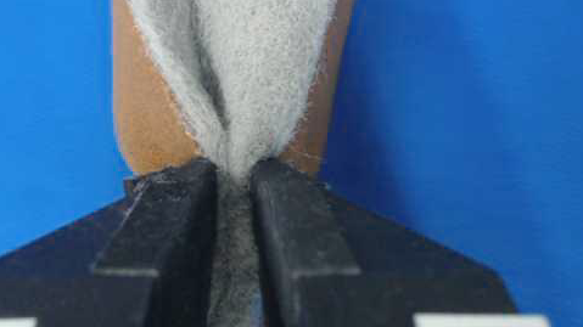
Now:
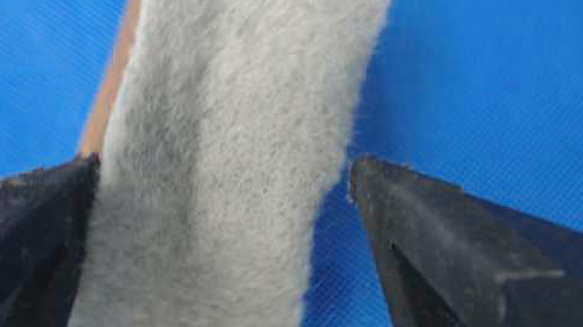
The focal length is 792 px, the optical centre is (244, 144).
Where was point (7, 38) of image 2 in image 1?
out of view
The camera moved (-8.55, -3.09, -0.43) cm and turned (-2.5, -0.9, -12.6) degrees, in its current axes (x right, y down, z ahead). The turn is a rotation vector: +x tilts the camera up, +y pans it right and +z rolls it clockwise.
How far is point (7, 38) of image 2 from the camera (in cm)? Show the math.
Same point in image 1: out of view, so can't triangulate
Estimated depth ≈ 20.9 cm
